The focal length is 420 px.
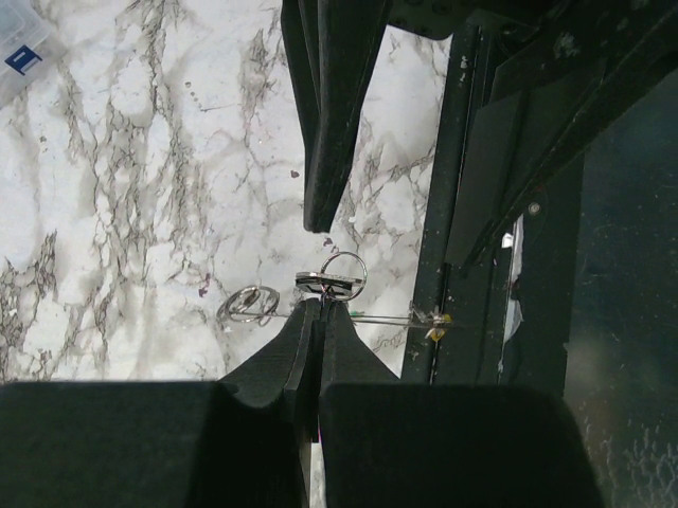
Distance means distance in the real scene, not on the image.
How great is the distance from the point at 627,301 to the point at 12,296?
62.1 centimetres

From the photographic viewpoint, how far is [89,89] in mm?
448

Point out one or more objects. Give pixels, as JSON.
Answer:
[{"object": "clear plastic compartment box", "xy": [21, 43]}]

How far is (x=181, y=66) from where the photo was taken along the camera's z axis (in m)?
0.45

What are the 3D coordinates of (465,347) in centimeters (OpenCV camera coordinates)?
(12.1, 8.7, 40.6)

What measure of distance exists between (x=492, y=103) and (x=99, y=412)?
0.494 ft

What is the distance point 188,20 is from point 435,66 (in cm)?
27.8

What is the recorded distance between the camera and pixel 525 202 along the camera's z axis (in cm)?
13.1

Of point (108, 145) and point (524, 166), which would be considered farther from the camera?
point (108, 145)

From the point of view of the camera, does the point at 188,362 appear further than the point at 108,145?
No

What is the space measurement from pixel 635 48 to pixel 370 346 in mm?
341

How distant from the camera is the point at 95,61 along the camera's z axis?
1.483 feet

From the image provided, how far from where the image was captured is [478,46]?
1.481 ft

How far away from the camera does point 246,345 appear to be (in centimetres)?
41.0

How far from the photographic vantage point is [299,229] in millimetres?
423

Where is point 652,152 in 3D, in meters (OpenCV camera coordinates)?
(0.319, -0.110, 0.423)

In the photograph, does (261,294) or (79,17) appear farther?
(79,17)

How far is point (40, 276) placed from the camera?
42.3cm
